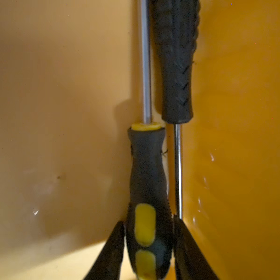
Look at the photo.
Operator: What horizontal-and-vertical displacement aligns the gripper with the screwdriver at [147, 170]?
Robot: You'd go 0 cm to the left and 4 cm up.
